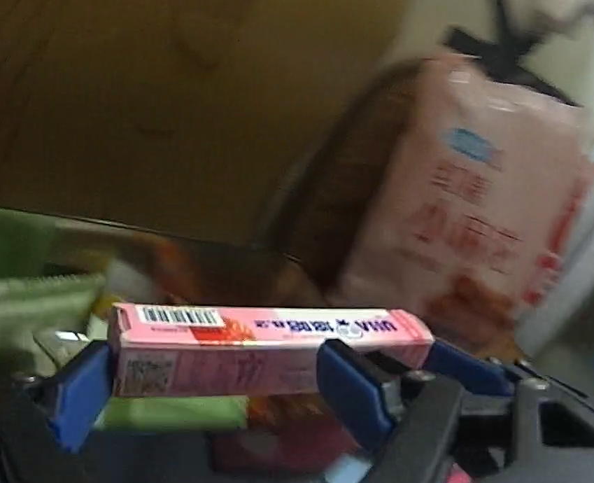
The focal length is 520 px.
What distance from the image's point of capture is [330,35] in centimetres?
26.0

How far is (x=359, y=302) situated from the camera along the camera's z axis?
1.135 ft

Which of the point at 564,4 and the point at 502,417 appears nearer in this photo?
the point at 502,417

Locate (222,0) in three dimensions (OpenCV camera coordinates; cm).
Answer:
(-3.3, -11.3, 22.5)

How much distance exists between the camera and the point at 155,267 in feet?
0.810

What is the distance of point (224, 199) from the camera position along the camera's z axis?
0.321 meters

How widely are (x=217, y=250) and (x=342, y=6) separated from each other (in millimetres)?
147

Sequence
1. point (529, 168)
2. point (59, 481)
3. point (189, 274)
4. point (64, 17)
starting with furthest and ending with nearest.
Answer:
point (529, 168), point (189, 274), point (64, 17), point (59, 481)

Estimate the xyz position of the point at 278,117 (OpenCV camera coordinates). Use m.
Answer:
(-0.010, -0.070, 0.289)

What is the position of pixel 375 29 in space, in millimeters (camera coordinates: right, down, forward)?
(45, -115, 266)

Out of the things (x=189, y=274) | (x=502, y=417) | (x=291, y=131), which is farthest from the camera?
(x=291, y=131)

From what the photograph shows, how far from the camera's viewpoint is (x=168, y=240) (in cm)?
26.3

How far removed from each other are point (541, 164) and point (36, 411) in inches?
13.76

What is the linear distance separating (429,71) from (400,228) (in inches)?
3.88

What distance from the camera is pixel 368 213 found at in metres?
0.350

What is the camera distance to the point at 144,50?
22.7 centimetres

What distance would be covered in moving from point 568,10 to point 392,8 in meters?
0.164

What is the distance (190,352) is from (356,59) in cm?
20.1

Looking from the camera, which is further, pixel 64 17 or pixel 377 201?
pixel 377 201

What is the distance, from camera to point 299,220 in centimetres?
36.2

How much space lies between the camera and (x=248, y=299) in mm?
268

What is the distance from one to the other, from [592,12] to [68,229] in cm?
37.1

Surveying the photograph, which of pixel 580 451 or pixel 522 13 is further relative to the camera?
pixel 522 13
